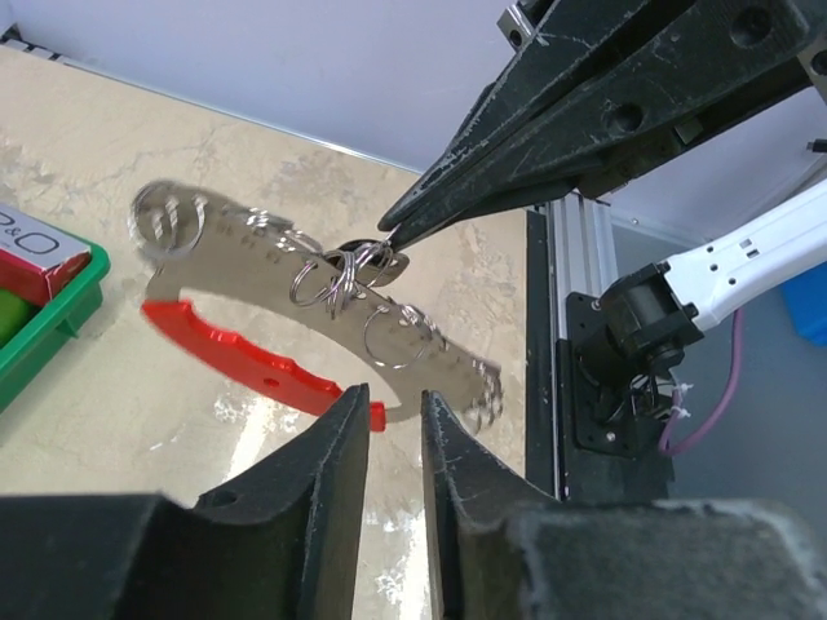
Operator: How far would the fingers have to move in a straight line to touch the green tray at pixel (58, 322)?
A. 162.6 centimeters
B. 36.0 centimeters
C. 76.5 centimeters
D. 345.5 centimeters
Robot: B. 36.0 centimeters
